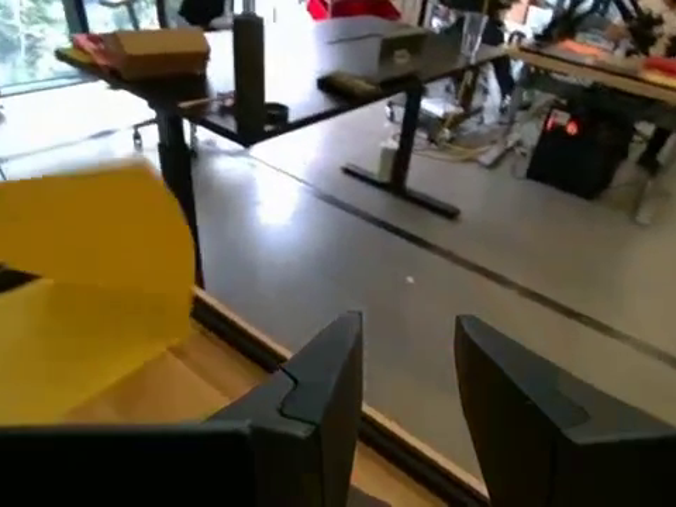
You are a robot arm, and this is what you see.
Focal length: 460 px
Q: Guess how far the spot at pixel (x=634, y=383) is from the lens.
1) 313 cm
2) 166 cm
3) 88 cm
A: 2)
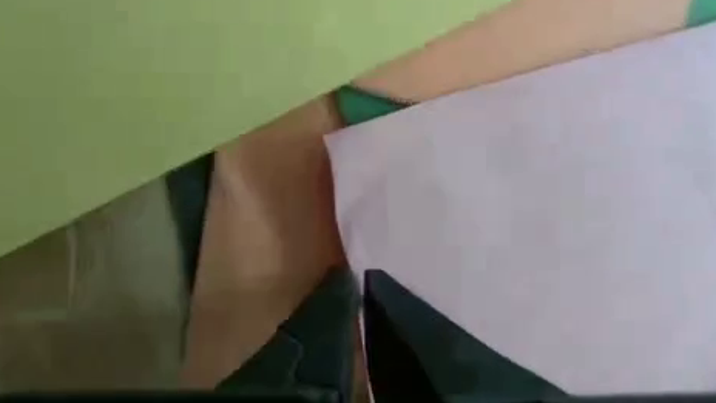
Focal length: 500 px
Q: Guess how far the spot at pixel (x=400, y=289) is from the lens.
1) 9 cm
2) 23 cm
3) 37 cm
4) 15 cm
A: 1)
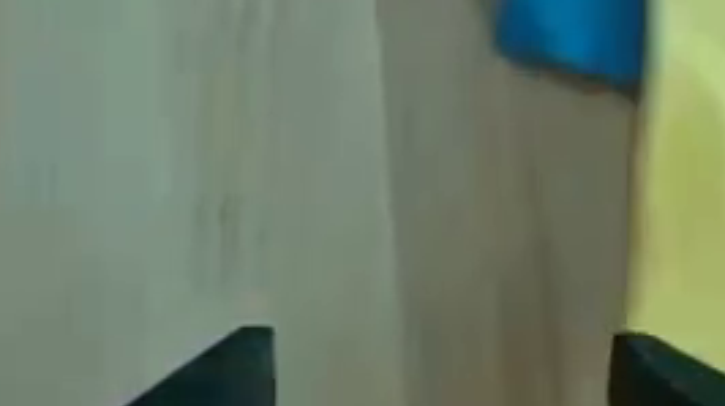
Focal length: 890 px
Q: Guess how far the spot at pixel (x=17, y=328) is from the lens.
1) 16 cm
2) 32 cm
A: 1)
